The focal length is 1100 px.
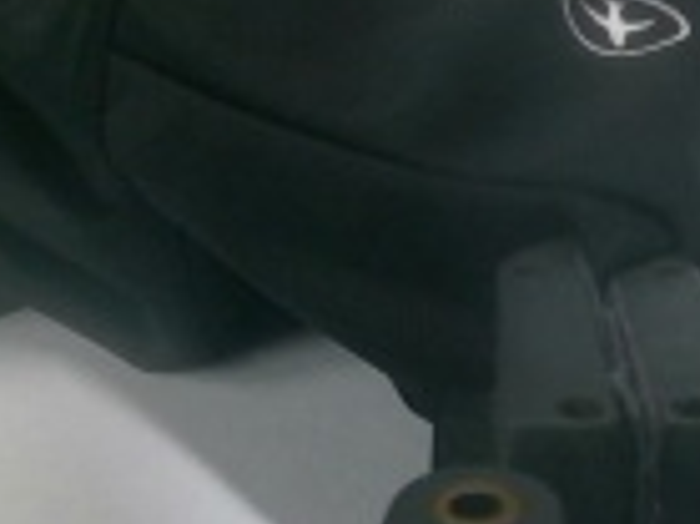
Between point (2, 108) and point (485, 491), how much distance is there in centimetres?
14.6

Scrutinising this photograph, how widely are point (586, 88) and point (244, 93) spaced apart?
1.77 inches

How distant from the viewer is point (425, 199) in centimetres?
13.1

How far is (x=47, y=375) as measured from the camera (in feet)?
0.68

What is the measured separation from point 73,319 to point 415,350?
86 mm

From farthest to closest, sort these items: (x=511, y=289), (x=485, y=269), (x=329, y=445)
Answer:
(x=329, y=445), (x=485, y=269), (x=511, y=289)

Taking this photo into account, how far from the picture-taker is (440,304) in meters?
0.14

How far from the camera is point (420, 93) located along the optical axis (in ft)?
0.45

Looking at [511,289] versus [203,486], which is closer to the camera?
[511,289]

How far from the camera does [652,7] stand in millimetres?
155

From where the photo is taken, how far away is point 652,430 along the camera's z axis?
7.7 centimetres

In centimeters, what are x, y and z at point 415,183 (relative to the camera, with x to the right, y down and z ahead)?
(0.8, -0.9, 13.1)

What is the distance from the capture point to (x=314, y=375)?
0.20 metres

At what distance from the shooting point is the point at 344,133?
13.7 centimetres

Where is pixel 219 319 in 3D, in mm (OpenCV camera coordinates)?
(-21, 10, 191)

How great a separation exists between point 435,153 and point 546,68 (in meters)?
0.02

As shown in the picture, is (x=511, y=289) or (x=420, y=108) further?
(x=420, y=108)

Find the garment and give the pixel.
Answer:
(435, 37)
